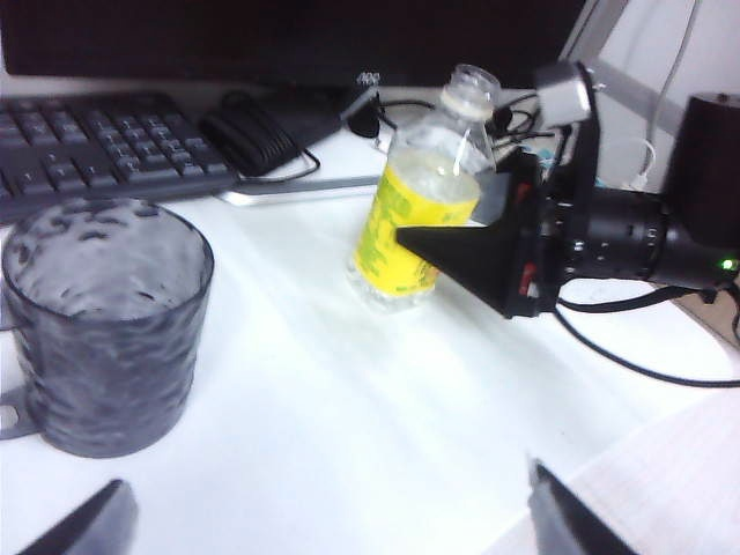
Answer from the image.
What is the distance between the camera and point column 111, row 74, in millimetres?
347
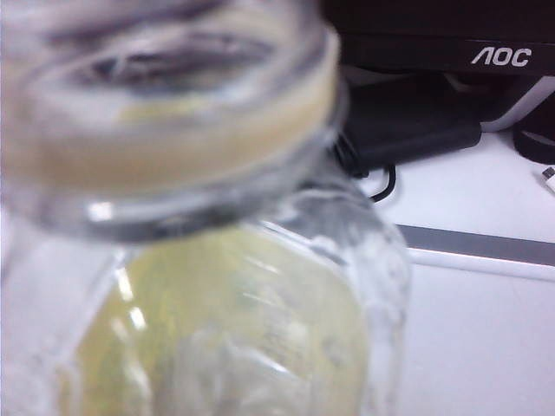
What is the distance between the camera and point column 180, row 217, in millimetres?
206
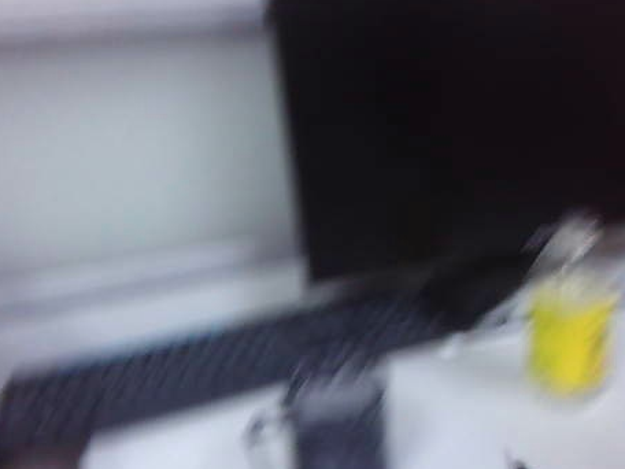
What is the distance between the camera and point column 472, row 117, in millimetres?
612
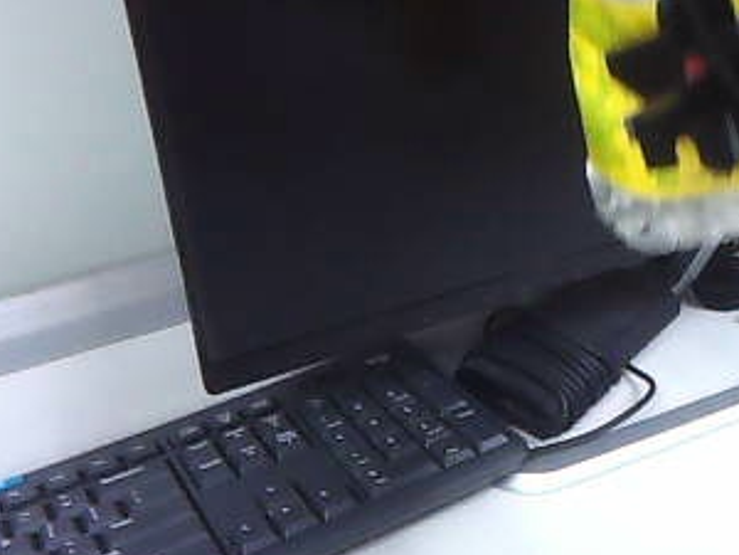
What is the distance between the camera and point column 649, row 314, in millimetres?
638
